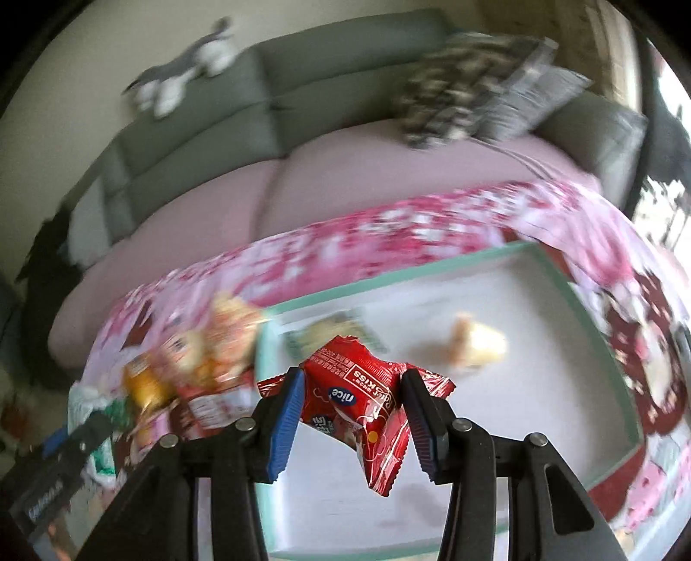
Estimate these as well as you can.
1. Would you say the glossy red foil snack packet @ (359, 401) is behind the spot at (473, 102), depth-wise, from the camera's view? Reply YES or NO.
NO.
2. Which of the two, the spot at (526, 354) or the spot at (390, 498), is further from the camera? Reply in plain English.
Looks like the spot at (526, 354).
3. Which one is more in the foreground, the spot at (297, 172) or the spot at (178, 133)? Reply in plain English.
the spot at (297, 172)
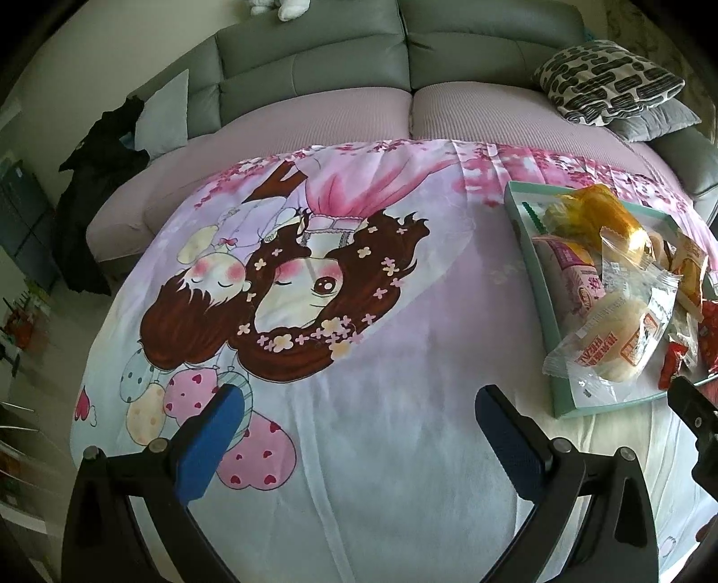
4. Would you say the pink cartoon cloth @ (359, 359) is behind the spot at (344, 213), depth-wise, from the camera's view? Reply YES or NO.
NO.
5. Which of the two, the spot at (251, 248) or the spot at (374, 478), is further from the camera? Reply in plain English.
Looks like the spot at (251, 248).
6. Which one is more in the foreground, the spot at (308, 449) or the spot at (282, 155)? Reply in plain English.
the spot at (308, 449)
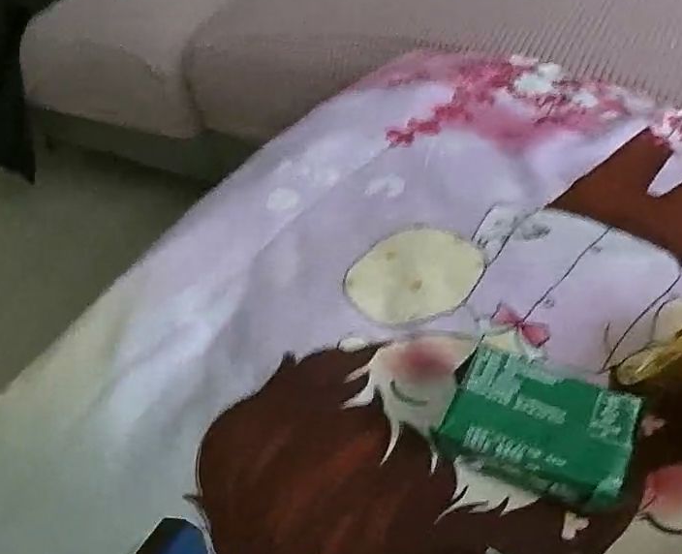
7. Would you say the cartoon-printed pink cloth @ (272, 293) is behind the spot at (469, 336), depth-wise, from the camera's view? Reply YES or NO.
YES.
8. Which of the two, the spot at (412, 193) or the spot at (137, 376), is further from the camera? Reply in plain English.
Looks like the spot at (412, 193).
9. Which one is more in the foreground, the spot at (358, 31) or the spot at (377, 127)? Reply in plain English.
the spot at (377, 127)
